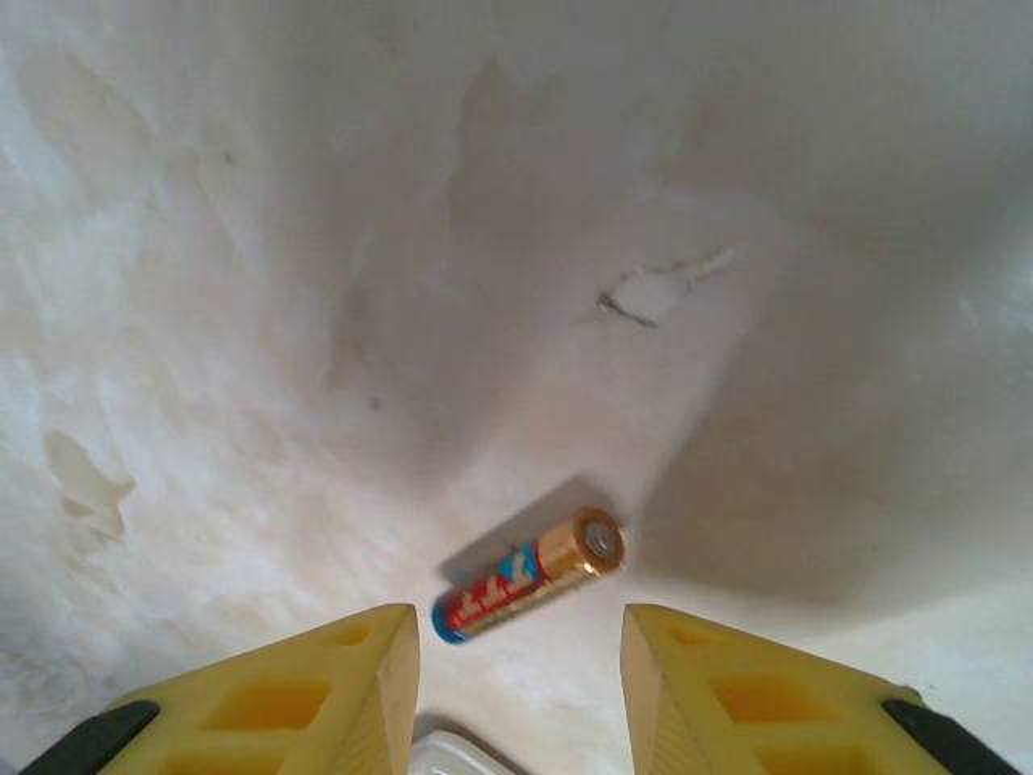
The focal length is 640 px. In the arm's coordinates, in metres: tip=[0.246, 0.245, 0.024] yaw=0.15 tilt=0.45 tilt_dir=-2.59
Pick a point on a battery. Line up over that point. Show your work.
Battery: at (578, 549)
Going straight down, the gripper lands at: (541, 592)
Gap right in the picture ≈ 0.005 m
Gap up in the picture ≈ 0.011 m
Picture right, in the arm's axes = (cos(yaw), sin(yaw)) = (cos(0.15), sin(0.15)) = (0.989, 0.149)
Picture up, in the arm's axes = (-sin(yaw), cos(yaw)) = (-0.149, 0.989)
Move = gap right × picture right + gap up × picture up = 0.005 × (0.989, 0.149) + 0.011 × (-0.149, 0.989) = (0.003, 0.012) m
Target = tip + move = (0.246, 0.245) + (0.003, 0.012) = (0.249, 0.257) m
Length of the move = √(0.003² + 0.012²) = 0.012 m
Lined up before the move (within 0.02 m)? 0.012 < 0.02, so yes
